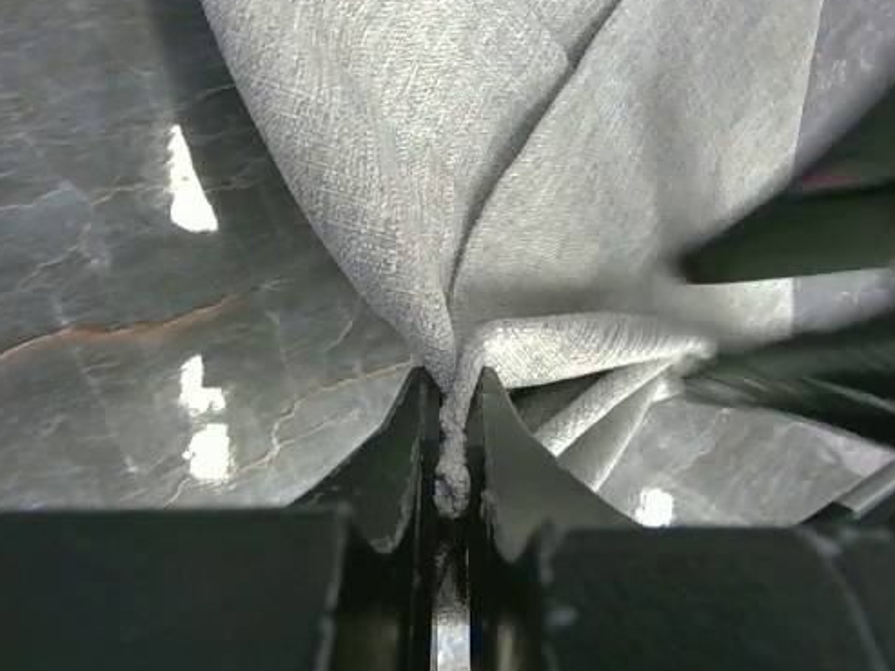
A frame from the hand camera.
### How far forward is the cloth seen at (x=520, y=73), measured from the fingertips along where the gripper points in cm? Round it.
8

### Is the gripper currently to the right of the cloth, so that it must move left?
No.

